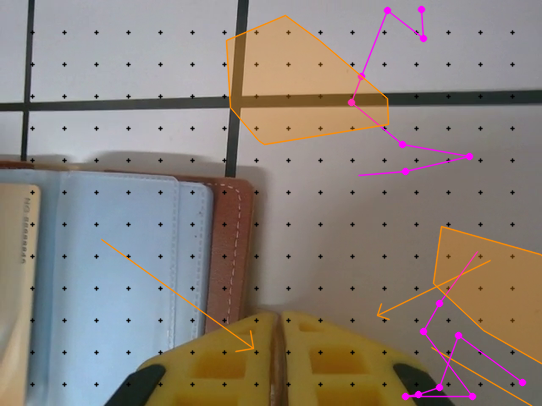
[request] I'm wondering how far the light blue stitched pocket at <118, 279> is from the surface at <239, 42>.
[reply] 0.09 m
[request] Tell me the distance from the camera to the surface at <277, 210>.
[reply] 0.11 m
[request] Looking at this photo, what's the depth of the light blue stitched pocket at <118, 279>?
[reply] 0.11 m
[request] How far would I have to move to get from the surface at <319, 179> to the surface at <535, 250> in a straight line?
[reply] 0.06 m
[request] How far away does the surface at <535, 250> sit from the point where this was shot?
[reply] 0.08 m
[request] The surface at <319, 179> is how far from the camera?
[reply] 0.10 m
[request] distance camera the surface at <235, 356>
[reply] 0.07 m
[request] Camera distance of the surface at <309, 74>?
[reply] 0.10 m
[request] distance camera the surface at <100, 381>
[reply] 0.12 m
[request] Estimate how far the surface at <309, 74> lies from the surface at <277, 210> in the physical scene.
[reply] 0.04 m
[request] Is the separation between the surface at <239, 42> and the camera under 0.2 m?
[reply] Yep
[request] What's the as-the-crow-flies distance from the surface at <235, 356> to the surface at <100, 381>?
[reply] 0.08 m
